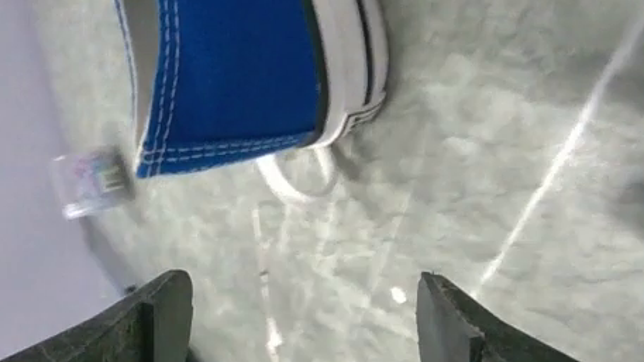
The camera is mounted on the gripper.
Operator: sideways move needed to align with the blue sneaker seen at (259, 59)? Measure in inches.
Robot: Left 0.6 in
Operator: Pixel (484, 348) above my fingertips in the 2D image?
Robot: No
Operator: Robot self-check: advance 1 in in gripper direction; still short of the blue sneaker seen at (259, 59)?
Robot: Yes
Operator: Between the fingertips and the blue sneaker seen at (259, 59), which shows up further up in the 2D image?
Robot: The blue sneaker seen at (259, 59)
